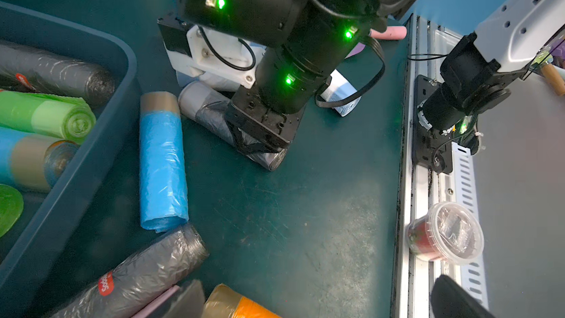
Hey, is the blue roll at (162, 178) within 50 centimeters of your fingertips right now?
Yes
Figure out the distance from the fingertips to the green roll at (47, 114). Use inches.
Approx. 12.1 inches
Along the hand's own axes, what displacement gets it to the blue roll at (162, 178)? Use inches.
Left by 6.2 inches, down by 1.5 inches, forward by 5.3 inches
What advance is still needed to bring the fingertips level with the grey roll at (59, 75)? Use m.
Approx. 0.192 meters
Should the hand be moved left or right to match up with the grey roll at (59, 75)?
Left
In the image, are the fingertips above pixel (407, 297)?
Yes
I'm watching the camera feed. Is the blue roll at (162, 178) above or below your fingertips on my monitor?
Above
